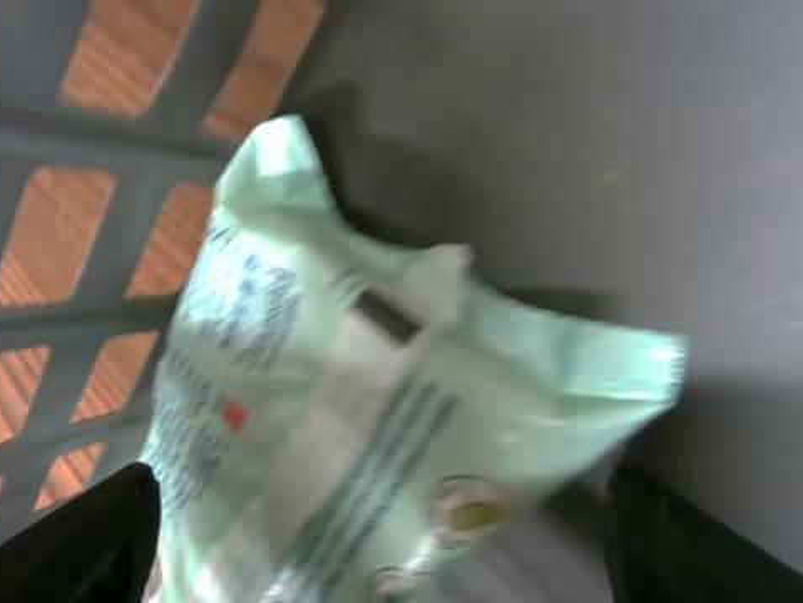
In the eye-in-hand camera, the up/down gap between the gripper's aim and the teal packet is two centimetres up.
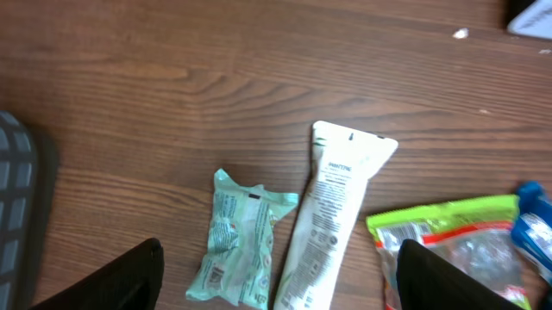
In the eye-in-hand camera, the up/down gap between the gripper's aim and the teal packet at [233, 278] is fourteen centimetres down.
